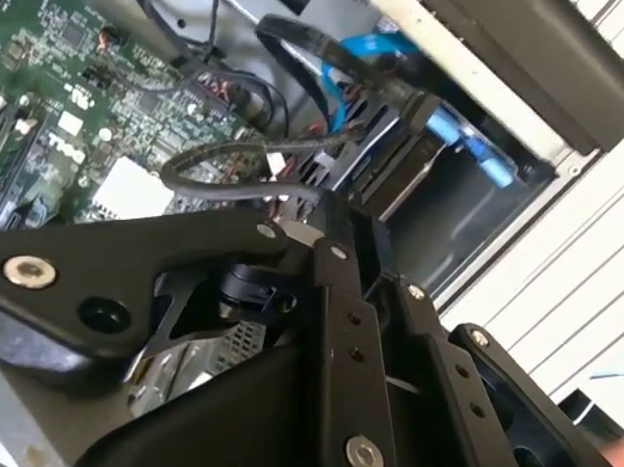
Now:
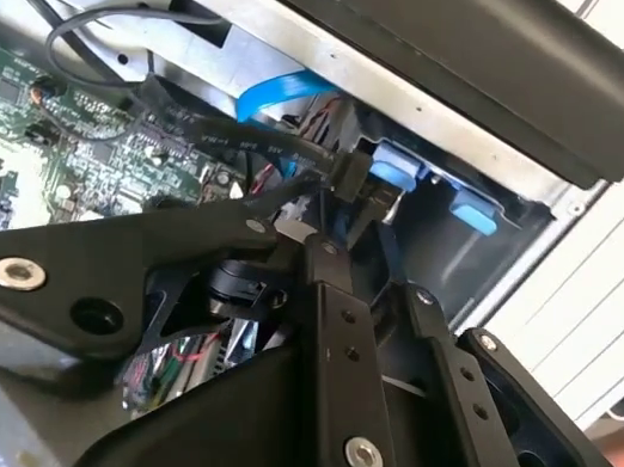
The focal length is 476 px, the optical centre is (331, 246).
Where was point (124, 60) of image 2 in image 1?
[183, 25]
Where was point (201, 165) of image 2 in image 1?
[236, 128]
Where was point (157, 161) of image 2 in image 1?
[198, 118]
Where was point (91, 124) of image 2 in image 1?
[142, 76]
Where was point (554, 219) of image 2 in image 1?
[556, 177]
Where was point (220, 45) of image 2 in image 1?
[298, 14]
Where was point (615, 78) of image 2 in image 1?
[614, 73]
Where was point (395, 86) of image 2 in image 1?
[459, 52]
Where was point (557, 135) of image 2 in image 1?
[570, 109]
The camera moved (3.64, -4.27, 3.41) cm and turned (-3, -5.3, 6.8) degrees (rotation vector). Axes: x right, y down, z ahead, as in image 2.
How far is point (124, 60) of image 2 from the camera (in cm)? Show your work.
In image 1: (183, 25)
Lens distortion: small
Corrected for the turn = (183, 25) rotated by (3, 5.3, -6.8) degrees = (201, 17)
Shift in x = 201 − 124 = 77 px
Pixels from centre = 201 − 331 = -130 px
Depth = (focal length × move right − pixels from centre × move ahead) / shift = (476 × 3.64 − (-130) × 3.41) / 77 = (1732.64 − (-443.3)) / 77 = 2175.94 / 77 = 28.3 cm
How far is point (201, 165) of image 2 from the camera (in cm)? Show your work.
In image 1: (236, 128)
Lens distortion: small
Corrected for the turn = (236, 128) rotated by (3, 5.3, -6.8) degrees = (265, 113)
Shift in x = 265 − 201 = 64 px
Pixels from centre = 265 − 331 = -66 px
Depth = (focal length × move right − pixels from centre × move ahead) / shift = (476 × 3.64 − (-66) × 3.41) / 64 = (1732.64 − (-225.06)) / 64 = 1957.7 / 64 = 30.6 cm
